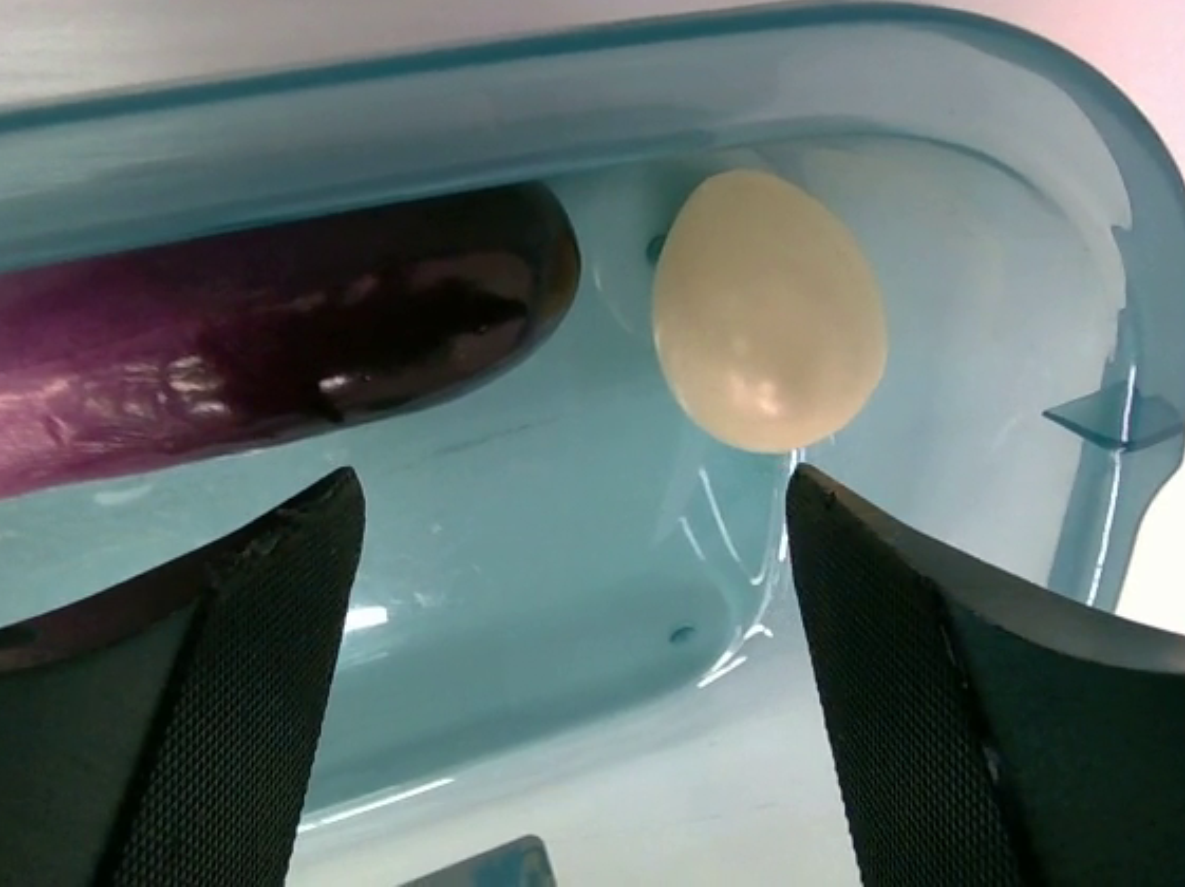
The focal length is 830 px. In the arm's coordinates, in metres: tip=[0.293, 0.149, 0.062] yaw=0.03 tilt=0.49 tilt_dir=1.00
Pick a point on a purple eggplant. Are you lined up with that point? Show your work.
Purple eggplant: at (140, 360)
Spot straight below the gripper: (505, 354)
Gap right in the image ≈ -0.067 m
Gap up in the image ≈ 0.027 m
Image right, in the arm's axes = (cos(yaw), sin(yaw)) = (cos(0.03), sin(0.03)) = (1.000, 0.030)
Image up, in the arm's axes = (-sin(yaw), cos(yaw)) = (-0.030, 1.000)
Move = gap right × image right + gap up × image up = -0.067 × (1.000, 0.030) + 0.027 × (-0.030, 1.000) = (-0.068, 0.025) m
Goal = tip + move = (0.293, 0.149) + (-0.068, 0.025) = (0.225, 0.174) m
Distance to move = √((-0.068)² + 0.025²) = 0.072 m
Lined up (within 0.02 m)? 0.072 ≥ 0.02, so no
